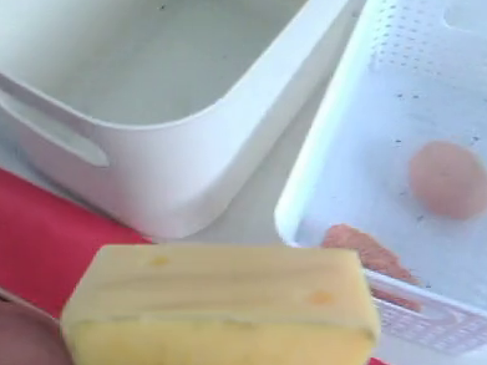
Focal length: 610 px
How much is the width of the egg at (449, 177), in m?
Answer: 0.058 meters
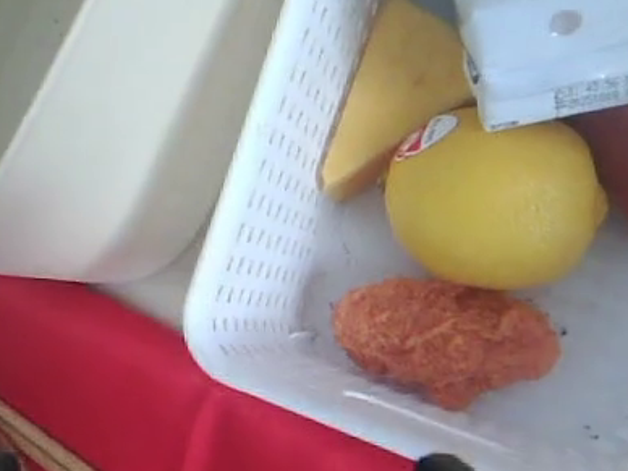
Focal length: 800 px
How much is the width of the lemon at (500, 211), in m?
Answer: 0.066 meters
